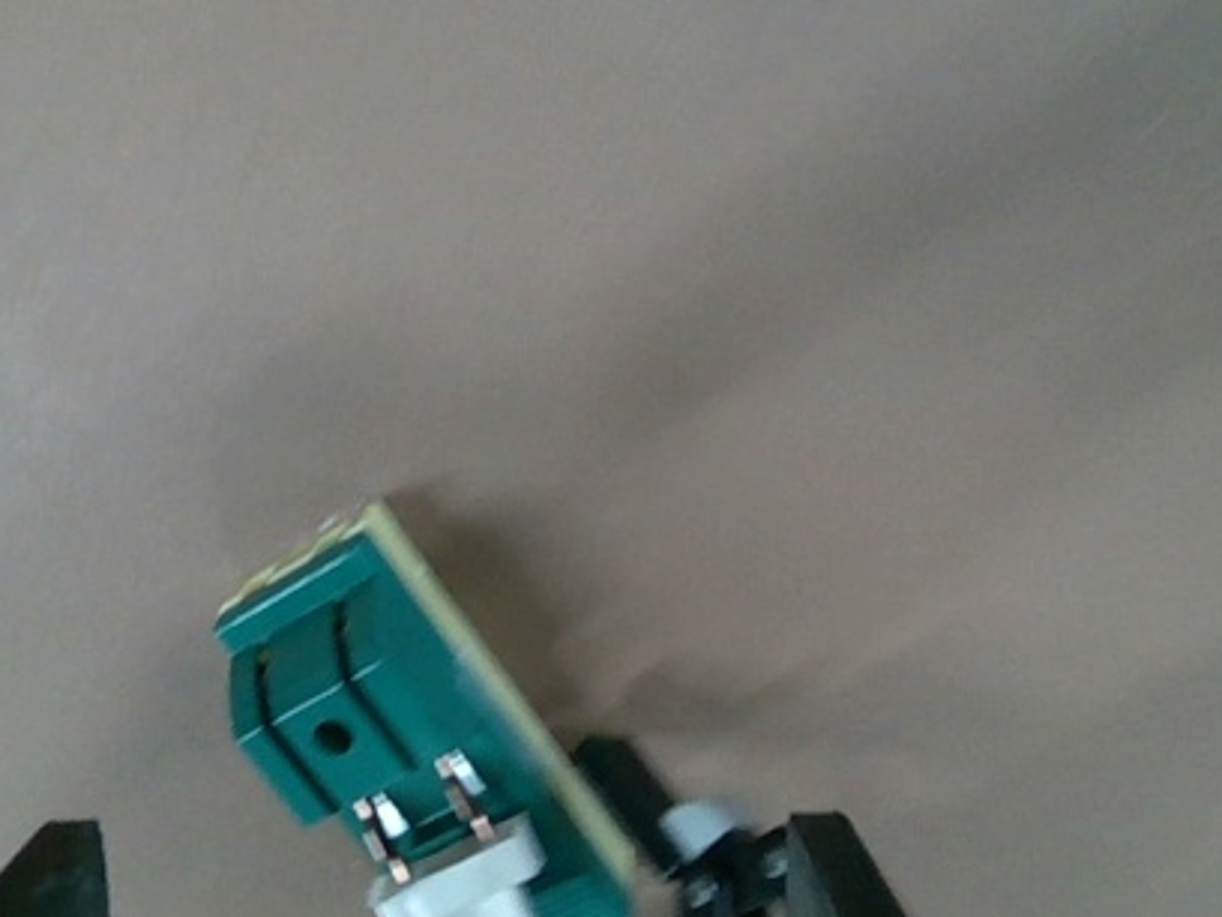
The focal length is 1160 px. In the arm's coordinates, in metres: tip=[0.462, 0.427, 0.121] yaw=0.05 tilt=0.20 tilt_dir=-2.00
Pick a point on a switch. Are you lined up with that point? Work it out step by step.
Switch: pixel (357, 699)
Spot straight below the gripper: (522, 518)
Offset right in the picture ≈ -0.031 m
Offset up in the picture ≈ -0.023 m
Picture right, in the arm's axes = (cos(yaw), sin(yaw)) = (cos(0.05), sin(0.05)) = (0.999, 0.050)
Picture up, in the arm's axes = (-sin(yaw), cos(yaw)) = (-0.050, 0.999)
Move = offset right × picture right + offset up × picture up = -0.031 × (0.999, 0.050) + (-0.023) × (-0.050, 0.999) = (-0.030, -0.025) m
Target = tip + move = (0.462, 0.427) + (-0.030, -0.025) = (0.432, 0.402) m
Length of the move = √((-0.030)² + (-0.025)²) = 0.039 m
Lined up (within 0.02 m)? 0.039 ≥ 0.02, so no
